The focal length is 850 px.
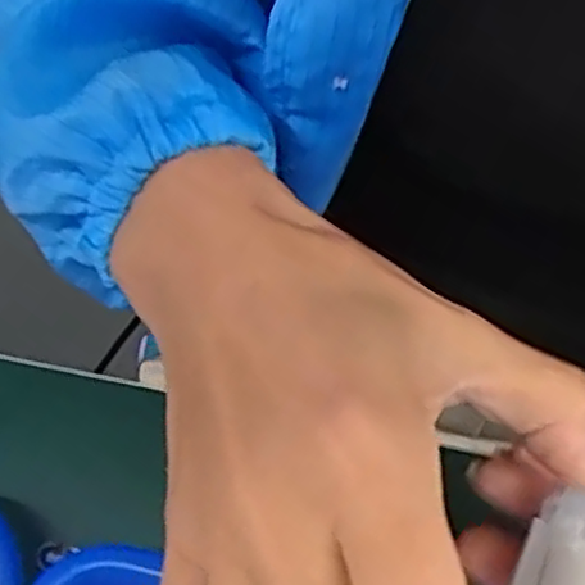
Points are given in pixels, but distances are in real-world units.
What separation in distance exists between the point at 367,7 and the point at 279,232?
0.062 m

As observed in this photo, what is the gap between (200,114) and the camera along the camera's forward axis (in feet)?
0.777

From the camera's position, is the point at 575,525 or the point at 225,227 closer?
the point at 575,525

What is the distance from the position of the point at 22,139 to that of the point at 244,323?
0.083 meters

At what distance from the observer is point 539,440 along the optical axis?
0.205m

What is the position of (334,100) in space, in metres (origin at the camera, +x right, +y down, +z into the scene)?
(0.012, -0.056, 0.250)

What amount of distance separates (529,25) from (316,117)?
0.214 ft

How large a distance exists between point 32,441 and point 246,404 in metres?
0.202

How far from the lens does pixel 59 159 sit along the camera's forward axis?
23.1 cm

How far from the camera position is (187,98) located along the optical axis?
240mm

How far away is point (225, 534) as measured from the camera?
0.189m

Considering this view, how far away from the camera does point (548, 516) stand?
20.7 cm

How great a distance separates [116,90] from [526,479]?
0.153 meters

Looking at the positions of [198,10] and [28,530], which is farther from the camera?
[28,530]

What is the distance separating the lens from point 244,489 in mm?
184

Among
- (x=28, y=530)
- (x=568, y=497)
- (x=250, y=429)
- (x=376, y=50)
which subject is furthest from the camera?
(x=28, y=530)

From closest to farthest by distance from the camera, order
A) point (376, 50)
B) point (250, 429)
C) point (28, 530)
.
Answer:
point (250, 429)
point (376, 50)
point (28, 530)

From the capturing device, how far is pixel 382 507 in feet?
0.541

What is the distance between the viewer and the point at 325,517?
17.0cm

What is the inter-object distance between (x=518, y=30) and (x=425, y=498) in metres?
0.139

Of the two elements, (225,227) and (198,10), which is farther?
(198,10)

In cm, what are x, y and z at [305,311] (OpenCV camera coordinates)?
(0.3, 0.4, 19.5)

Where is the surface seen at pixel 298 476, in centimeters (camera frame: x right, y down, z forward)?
(0.1, 3.8, 17.4)
